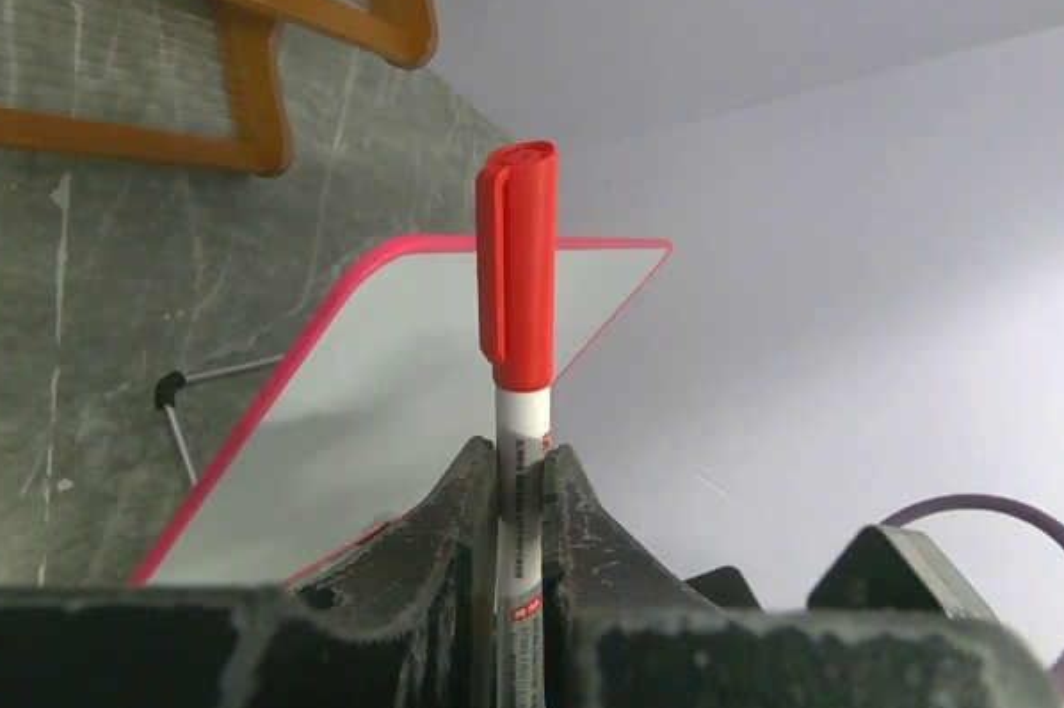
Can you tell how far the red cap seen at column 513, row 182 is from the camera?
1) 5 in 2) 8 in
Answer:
1
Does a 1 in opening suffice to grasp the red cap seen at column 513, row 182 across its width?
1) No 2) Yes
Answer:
2
